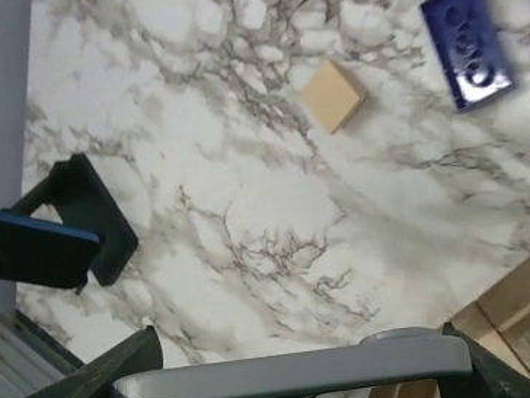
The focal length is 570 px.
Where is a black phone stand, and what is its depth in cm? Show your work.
Position in the image: (73, 185)
Edge pixels: (42, 179), (133, 252)
Apparent size = sqrt((133 - 42)^2 + (252 - 179)^2) = 117 px
Actual size: about 10.9 cm
Distance = focal length * actual size / apparent size = 570 * 10.9 / 117 = 53.1 cm
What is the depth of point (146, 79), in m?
0.47
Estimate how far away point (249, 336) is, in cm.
43.9
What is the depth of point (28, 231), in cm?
44.8
